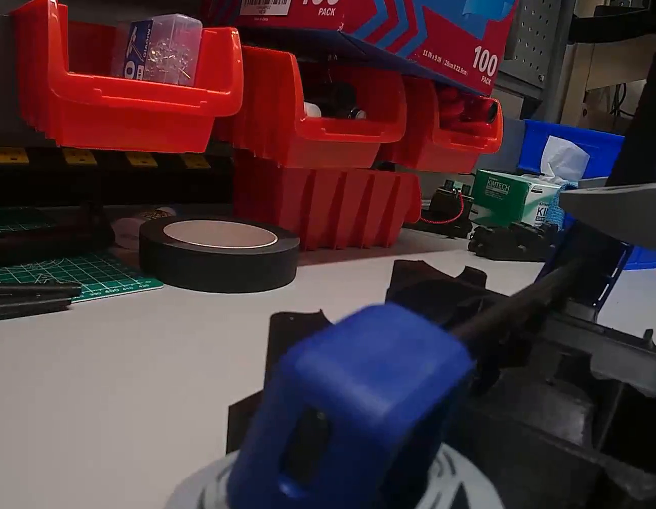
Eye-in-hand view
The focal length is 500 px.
1. Determine the distance from the black tape roll seen at (x=220, y=252) to point (x=22, y=368). Answer in cm. Reply in plain English.
As the crow flies, the black tape roll seen at (x=220, y=252) to point (x=22, y=368) is 13.5 centimeters.
2. In this image, is the black tape roll seen at (x=220, y=252) over 70 centimeters away from the camera? Return a boolean.
False
3. Estimate the distance between the camera and point (x=22, y=368). Answer in cm. Reply in plain English.
The camera sees point (x=22, y=368) at a depth of 18.9 centimeters.
4. What is the depth value of point (x=241, y=486), in cm? Reply in plain English.
The depth of point (x=241, y=486) is 7.7 centimeters.
